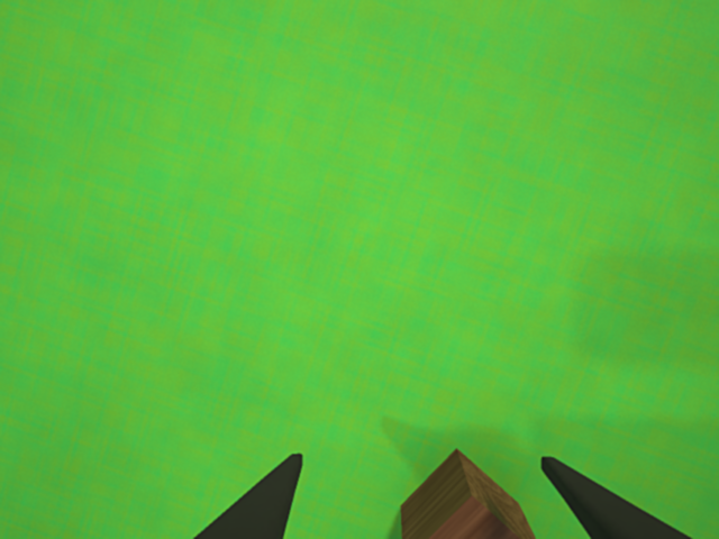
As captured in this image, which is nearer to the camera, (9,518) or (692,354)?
(692,354)

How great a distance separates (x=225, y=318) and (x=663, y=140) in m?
0.171

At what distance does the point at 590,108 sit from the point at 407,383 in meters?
0.119

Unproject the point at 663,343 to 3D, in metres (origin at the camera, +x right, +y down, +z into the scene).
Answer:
(0.110, 0.027, 0.165)

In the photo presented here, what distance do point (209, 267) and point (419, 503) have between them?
11.6 centimetres

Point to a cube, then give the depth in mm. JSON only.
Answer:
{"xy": [462, 505], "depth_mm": 142}

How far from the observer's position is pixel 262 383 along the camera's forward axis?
0.176m

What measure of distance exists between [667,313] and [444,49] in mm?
124

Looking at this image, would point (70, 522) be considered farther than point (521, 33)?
Yes

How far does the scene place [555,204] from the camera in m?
0.164

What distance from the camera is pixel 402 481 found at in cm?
17.6

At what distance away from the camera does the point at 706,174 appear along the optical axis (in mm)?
160

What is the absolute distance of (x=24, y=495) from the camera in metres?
0.186

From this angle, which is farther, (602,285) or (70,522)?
(70,522)

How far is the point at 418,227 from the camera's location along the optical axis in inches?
6.60

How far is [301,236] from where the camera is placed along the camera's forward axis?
171 mm

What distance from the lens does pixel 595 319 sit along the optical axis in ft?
0.545

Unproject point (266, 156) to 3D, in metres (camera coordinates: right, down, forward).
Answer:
(-0.034, -0.042, 0.169)
